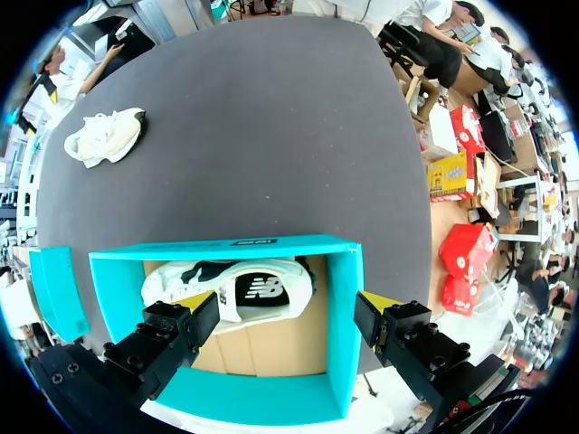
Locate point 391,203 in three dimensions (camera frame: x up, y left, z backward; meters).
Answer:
(0.032, -0.190, -0.315)

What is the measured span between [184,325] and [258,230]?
0.809ft

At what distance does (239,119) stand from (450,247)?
4.759 ft

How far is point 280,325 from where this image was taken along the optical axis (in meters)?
0.302

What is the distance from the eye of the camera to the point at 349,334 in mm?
187

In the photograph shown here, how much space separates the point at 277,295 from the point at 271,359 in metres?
0.169

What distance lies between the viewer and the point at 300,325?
30.3 centimetres

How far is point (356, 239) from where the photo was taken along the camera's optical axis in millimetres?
312

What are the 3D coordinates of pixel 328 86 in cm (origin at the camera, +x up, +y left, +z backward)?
(27.7, -8.4, -31.5)

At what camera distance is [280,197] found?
12.22 inches

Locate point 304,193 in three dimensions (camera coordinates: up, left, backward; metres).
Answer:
(0.046, -0.027, -0.311)

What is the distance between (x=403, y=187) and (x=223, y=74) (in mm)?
445

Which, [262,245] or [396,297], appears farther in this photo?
[396,297]

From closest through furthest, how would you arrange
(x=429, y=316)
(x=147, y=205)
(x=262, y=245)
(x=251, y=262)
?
(x=429, y=316)
(x=262, y=245)
(x=251, y=262)
(x=147, y=205)

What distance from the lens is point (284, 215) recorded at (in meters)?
0.310

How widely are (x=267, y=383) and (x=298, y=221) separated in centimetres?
32.9

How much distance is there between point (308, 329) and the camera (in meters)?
0.304

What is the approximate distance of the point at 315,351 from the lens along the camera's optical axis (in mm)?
302

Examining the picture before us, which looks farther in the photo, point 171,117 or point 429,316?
point 171,117

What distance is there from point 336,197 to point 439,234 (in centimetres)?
128.0

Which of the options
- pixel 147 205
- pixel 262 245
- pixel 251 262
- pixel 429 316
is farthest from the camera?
pixel 147 205

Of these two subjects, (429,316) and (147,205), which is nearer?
(429,316)

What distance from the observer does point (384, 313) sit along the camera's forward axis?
72mm
